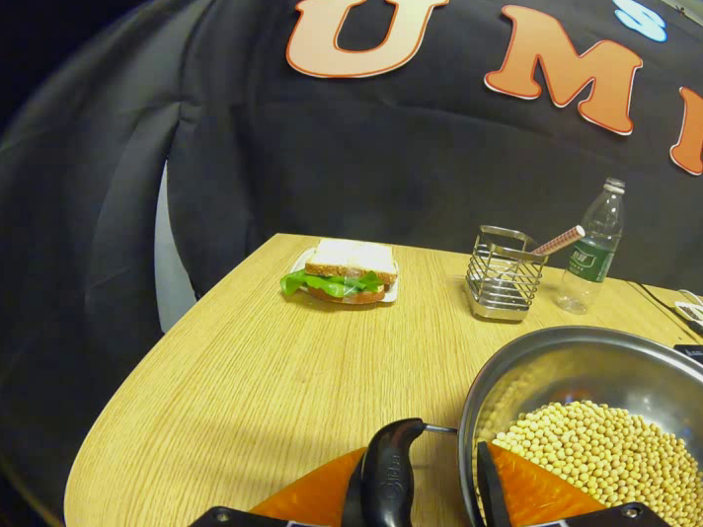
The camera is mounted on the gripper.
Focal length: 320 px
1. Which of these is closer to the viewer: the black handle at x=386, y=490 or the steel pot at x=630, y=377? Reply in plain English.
It's the black handle.
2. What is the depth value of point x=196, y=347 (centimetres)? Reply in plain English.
Approximately 25.1cm.
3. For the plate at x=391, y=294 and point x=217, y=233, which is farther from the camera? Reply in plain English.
Point x=217, y=233.
